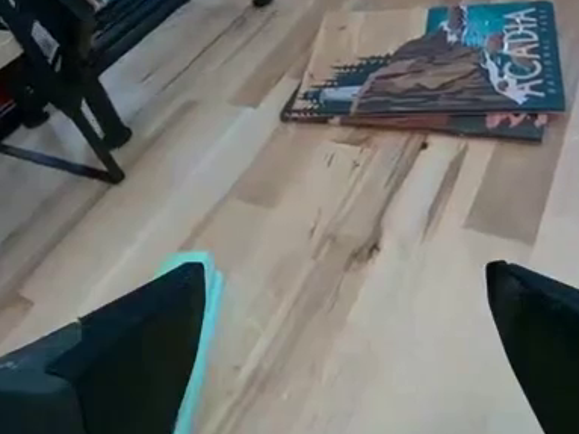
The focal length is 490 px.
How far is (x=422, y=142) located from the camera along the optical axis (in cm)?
38.5

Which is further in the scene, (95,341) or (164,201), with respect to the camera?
(164,201)

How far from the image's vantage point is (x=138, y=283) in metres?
0.35

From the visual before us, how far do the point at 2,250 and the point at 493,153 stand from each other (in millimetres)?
404

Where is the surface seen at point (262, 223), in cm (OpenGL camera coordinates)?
(-2.0, -0.4, -36.7)

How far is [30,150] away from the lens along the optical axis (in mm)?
506

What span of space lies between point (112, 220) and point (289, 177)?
0.495 feet

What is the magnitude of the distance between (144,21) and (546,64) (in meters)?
0.36

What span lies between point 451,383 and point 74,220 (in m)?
0.32

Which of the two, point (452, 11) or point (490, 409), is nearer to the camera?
point (490, 409)

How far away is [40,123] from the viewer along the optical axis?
537mm

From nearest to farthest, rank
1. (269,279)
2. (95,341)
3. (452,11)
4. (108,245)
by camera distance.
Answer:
(95,341), (269,279), (108,245), (452,11)

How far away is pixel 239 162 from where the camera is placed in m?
0.42

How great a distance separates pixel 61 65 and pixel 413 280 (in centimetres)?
32.0

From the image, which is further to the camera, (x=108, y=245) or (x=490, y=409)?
(x=108, y=245)

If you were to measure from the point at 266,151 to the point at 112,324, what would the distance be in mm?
352

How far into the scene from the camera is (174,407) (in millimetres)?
93

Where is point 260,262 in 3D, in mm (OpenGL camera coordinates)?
(-20, -31, -341)

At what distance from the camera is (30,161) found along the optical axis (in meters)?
0.49

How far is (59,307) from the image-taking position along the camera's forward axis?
0.35 metres

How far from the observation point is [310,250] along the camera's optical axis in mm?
339

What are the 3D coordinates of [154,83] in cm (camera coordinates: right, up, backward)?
(-15.1, 14.9, -54.2)

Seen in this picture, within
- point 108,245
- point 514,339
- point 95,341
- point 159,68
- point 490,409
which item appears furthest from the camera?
point 159,68
